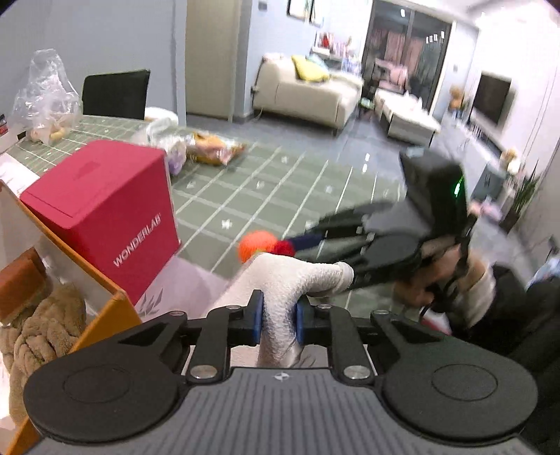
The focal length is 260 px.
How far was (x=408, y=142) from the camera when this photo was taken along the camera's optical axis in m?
2.648

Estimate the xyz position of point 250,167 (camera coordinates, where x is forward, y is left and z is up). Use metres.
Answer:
(0.414, 0.053, 0.110)

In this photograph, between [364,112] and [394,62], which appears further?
[394,62]

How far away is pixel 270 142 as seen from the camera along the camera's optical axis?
2208 mm

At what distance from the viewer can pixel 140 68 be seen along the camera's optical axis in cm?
101.3

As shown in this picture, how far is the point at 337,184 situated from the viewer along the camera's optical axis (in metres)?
0.405

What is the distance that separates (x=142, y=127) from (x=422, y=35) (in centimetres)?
531.9

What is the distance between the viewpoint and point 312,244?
264 mm

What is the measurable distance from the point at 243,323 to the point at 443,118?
4808 millimetres

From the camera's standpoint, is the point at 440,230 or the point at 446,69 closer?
the point at 440,230

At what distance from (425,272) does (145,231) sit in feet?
0.854

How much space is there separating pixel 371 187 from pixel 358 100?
3192mm

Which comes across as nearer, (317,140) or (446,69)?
(317,140)

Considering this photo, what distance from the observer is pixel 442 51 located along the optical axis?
3.264 metres

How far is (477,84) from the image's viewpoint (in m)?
2.811

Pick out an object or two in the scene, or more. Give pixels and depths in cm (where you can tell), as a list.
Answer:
- toy (259, 245): 24.5 cm
- white sock (280, 280): 12.7 cm
- orange box (105, 312)

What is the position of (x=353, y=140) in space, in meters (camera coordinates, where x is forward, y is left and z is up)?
(2.484, -0.720, 0.958)

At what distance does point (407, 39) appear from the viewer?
11.349 feet
